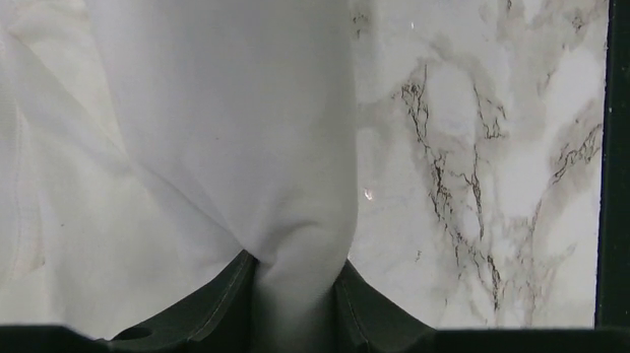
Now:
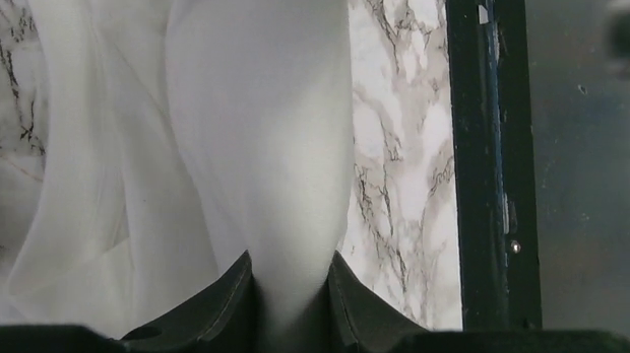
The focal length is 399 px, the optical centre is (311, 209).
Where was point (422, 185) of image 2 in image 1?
[539, 168]
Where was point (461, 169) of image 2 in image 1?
[616, 143]
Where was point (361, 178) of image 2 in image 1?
[436, 164]
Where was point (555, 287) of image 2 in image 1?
out of view
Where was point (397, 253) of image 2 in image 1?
[489, 259]
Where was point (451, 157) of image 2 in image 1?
[598, 126]
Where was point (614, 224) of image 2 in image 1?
out of view
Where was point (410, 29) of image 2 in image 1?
out of view
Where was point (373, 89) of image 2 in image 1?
[463, 41]
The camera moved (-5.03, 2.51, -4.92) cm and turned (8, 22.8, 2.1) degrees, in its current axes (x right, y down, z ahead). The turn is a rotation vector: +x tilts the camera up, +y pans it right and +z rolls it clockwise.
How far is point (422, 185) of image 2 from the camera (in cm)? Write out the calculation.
Match in image 1: (539, 168)
Lens distortion: small
Corrected for the turn = (539, 168) rotated by (-8, -22.8, -2.1) degrees = (358, 222)
Disparity in x = 358 - 422 = -64 px
Pixels from centre = 358 - 311 = 47 px
Depth = (focal length * move right - pixels from centre * move ahead) / disparity = (399 * (-5.03) - 47 * (-4.92)) / (-64) = (-2006.97 - (-231.24)) / (-64) = -1775.73 / (-64) = 27.7 cm
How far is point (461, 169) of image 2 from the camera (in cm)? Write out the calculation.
Match in image 1: (616, 143)
Lens distortion: small
Corrected for the turn = (616, 143) rotated by (-8, -22.8, -2.1) degrees = (412, 200)
Disparity in x = 412 - 461 = -49 px
Pixels from centre = 412 - 311 = 101 px
Depth = (focal length * move right - pixels from centre * move ahead) / disparity = (399 * (-5.03) - 101 * (-4.92)) / (-49) = (-2006.97 - (-496.92)) / (-49) = -1510.05 / (-49) = 30.8 cm
